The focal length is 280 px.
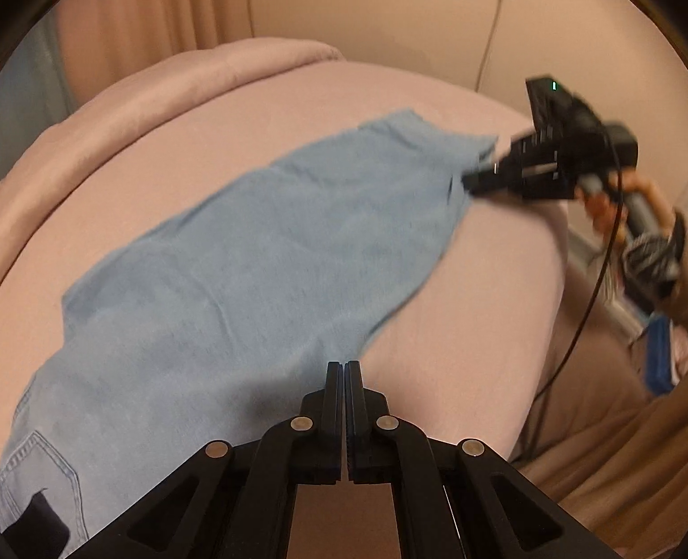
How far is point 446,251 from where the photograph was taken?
0.611ft

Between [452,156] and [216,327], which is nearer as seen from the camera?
[216,327]

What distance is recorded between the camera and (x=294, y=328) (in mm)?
148

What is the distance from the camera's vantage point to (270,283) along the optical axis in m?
0.165

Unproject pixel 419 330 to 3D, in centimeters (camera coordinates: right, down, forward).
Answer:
(4.3, 2.9, 15.0)

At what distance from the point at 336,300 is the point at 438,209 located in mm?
114

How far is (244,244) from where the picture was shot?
0.183 m

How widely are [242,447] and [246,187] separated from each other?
0.211 meters

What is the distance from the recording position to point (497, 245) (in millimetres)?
192

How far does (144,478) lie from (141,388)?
0.183ft

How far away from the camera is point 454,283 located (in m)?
0.170

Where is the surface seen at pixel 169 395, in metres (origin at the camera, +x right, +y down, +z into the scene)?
(-0.099, 0.063, 0.122)

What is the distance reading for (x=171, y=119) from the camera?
38.0cm

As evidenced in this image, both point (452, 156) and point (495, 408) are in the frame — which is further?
point (452, 156)

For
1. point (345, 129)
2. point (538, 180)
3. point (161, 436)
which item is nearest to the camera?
point (161, 436)

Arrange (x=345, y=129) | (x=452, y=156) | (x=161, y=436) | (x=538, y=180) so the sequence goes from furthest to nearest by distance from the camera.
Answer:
(x=345, y=129) > (x=452, y=156) > (x=538, y=180) > (x=161, y=436)

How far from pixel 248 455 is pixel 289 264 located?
0.412ft

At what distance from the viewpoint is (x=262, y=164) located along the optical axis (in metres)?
0.247

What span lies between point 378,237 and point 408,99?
0.328 m

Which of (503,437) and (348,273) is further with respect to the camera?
(348,273)

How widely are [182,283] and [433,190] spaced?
0.208 metres

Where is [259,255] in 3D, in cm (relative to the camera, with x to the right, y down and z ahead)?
(-5.6, -1.6, 17.7)

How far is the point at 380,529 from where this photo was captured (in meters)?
0.088
